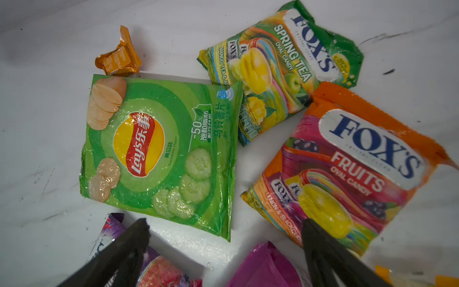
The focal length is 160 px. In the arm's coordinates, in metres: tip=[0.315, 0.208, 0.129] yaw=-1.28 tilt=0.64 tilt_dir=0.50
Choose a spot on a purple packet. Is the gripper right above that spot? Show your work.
Purple packet: pixel (265, 269)
Spot straight below the gripper: (238, 195)
Error right in the picture: about 0.029 m
Error up in the picture: about -0.054 m
Picture right, in the arm's axes = (cos(yaw), sin(yaw)) = (cos(-1.28), sin(-1.28)) = (0.287, -0.958)
Picture up, in the arm's axes = (-sin(yaw), cos(yaw)) = (0.958, 0.287)
Move = error right * picture right + error up * picture up = 0.029 * (0.287, -0.958) + (-0.054) * (0.958, 0.287) = (-0.043, -0.043) m
Goal = tip + move = (0.315, 0.208) + (-0.043, -0.043) = (0.272, 0.165) m
Length of the move = sqrt((-0.043)^2 + (-0.043)^2) = 0.061 m
Lined up (within 0.02 m)? 0.061 >= 0.02, so no
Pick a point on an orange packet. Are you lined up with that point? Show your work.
Orange packet: pixel (120, 63)
Spot straight below the gripper: (238, 195)
Error right in the picture: about -0.171 m
Error up in the picture: about 0.171 m
Picture right, in the arm's axes = (cos(yaw), sin(yaw)) = (cos(-1.28), sin(-1.28)) = (0.287, -0.958)
Picture up, in the arm's axes = (-sin(yaw), cos(yaw)) = (0.958, 0.287)
Move = error right * picture right + error up * picture up = -0.171 * (0.287, -0.958) + 0.171 * (0.958, 0.287) = (0.115, 0.213) m
Goal = tip + move = (0.315, 0.208) + (0.115, 0.213) = (0.430, 0.421) m
Length of the move = sqrt(0.115^2 + 0.213^2) = 0.242 m
Lined up (within 0.02 m)? 0.242 >= 0.02, so no
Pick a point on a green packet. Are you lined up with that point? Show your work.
Green packet: pixel (158, 154)
Spot straight below the gripper: (238, 195)
Error right in the picture: about -0.101 m
Error up in the picture: about 0.047 m
Picture right, in the arm's axes = (cos(yaw), sin(yaw)) = (cos(-1.28), sin(-1.28)) = (0.287, -0.958)
Picture up, in the arm's axes = (-sin(yaw), cos(yaw)) = (0.958, 0.287)
Move = error right * picture right + error up * picture up = -0.101 * (0.287, -0.958) + 0.047 * (0.958, 0.287) = (0.016, 0.110) m
Goal = tip + move = (0.315, 0.208) + (0.016, 0.110) = (0.331, 0.318) m
Length of the move = sqrt(0.016^2 + 0.110^2) = 0.111 m
Lined up (within 0.02 m)? 0.111 >= 0.02, so no
